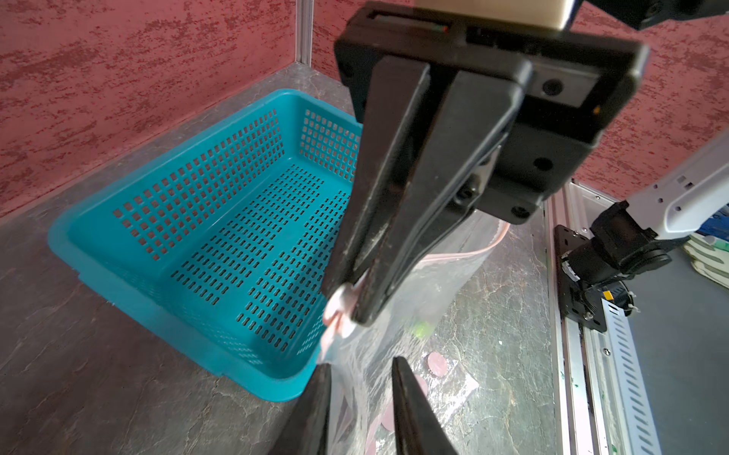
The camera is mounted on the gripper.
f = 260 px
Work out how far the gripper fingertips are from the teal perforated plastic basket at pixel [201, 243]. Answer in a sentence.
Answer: I'd put it at 333 mm.
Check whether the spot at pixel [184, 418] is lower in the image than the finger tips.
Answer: Yes.
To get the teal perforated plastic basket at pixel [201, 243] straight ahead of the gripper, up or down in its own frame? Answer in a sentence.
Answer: Shift down.
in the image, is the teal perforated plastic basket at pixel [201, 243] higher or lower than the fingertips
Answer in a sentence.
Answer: In the image, the teal perforated plastic basket at pixel [201, 243] appears higher than the fingertips.
